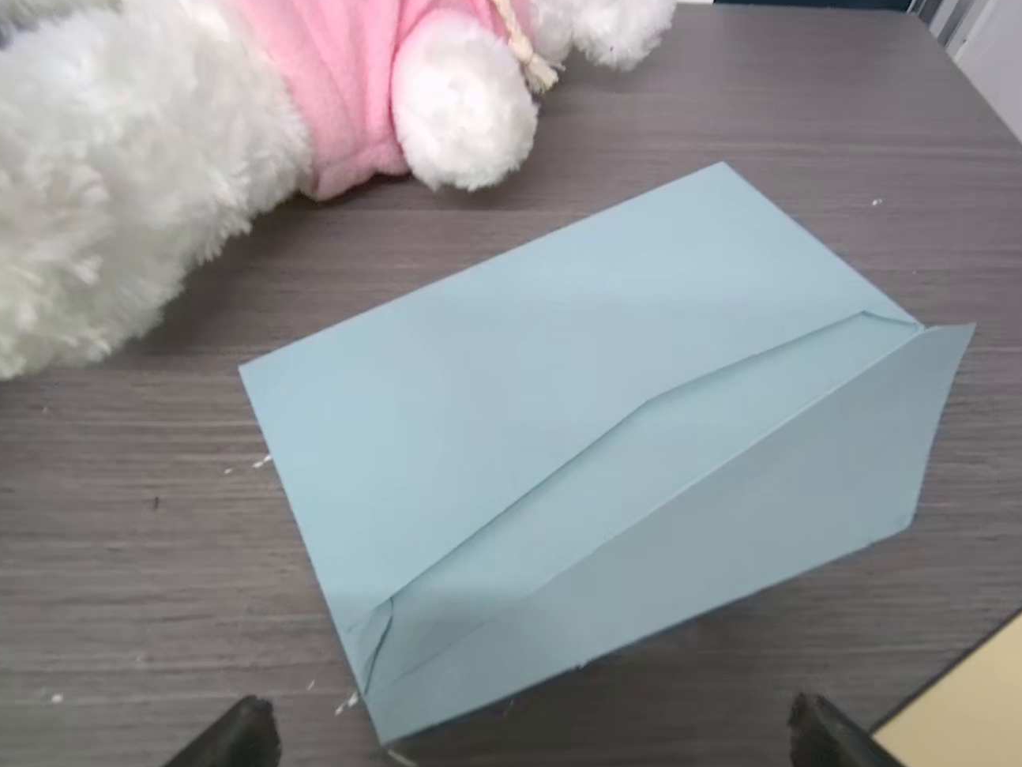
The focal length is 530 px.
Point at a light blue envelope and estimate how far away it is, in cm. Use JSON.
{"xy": [576, 441], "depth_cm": 16.3}
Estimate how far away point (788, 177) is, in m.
0.24
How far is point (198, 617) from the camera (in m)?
0.14
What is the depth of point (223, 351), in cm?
17.5
